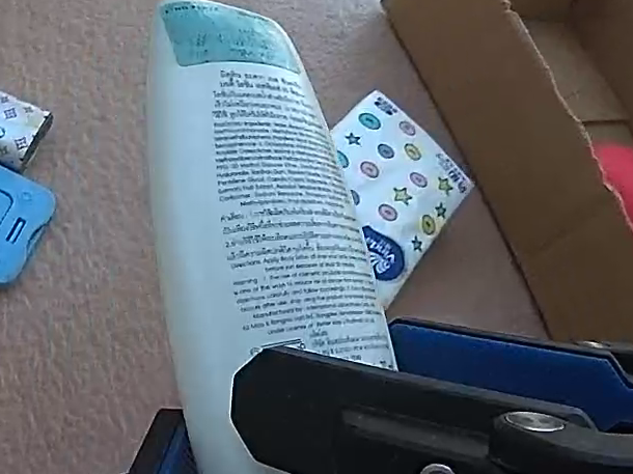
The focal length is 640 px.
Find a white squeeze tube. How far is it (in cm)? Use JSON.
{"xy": [260, 250], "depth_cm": 11.6}
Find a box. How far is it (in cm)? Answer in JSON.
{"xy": [525, 95], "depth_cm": 24.0}
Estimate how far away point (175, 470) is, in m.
0.102
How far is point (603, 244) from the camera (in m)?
0.223
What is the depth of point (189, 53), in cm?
12.8
